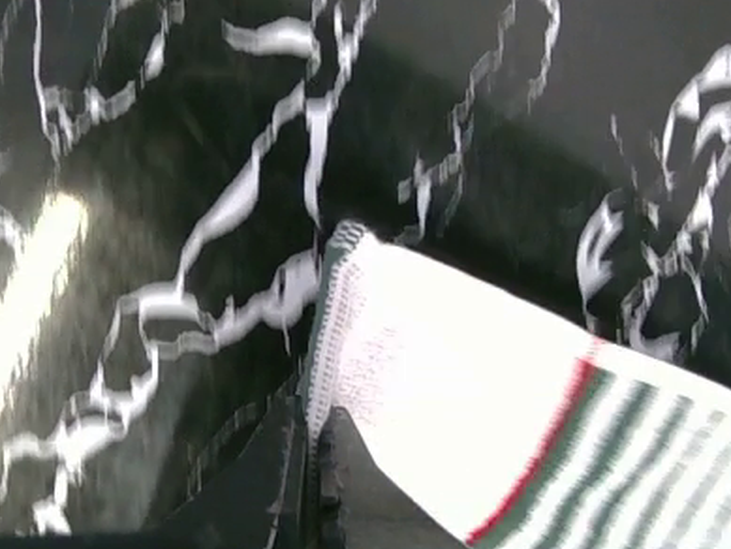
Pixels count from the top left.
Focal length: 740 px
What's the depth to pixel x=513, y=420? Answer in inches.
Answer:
Looks like 6.8 in.
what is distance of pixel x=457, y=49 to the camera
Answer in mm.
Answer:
The depth is 197 mm.
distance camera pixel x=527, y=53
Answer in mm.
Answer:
201 mm, roughly.
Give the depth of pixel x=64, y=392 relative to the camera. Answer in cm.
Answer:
About 19.2 cm from the camera.
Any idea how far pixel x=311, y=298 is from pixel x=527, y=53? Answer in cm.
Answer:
I get 8.7 cm.
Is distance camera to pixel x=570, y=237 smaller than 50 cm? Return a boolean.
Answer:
True
